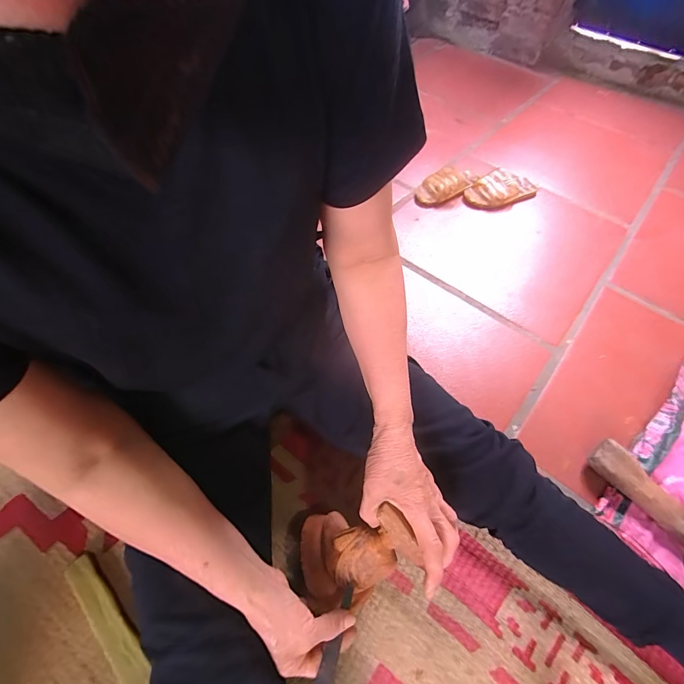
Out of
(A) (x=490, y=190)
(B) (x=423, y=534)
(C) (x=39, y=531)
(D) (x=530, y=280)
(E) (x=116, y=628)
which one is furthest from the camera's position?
(A) (x=490, y=190)

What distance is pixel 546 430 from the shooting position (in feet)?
2.130

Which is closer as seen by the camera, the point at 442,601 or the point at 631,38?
the point at 442,601

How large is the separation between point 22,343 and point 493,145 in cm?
144.7

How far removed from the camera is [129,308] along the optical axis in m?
0.216

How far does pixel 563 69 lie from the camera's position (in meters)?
1.338

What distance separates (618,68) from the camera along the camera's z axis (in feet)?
4.230

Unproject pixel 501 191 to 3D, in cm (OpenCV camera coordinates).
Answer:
(41.2, -38.8, 92.7)

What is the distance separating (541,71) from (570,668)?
1753mm

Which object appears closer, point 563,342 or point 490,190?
point 563,342

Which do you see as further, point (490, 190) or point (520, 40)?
point (520, 40)

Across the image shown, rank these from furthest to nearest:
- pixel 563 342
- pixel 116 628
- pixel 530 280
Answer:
pixel 530 280 → pixel 563 342 → pixel 116 628

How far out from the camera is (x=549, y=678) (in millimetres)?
434

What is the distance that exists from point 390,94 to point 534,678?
646 mm

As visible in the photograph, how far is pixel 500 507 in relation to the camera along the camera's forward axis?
0.423 meters

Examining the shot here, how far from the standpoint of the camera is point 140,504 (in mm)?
311

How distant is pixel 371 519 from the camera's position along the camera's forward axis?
1.209 feet

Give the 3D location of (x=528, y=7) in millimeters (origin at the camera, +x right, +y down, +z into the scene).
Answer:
(655, -1173, 1269)

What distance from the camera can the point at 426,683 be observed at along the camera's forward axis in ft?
1.417

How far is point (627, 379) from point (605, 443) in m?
0.173

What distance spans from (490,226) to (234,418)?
80.8 centimetres

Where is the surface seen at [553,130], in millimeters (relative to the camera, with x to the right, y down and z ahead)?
(714, -711, 1214)

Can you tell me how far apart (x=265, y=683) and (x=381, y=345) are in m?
0.346
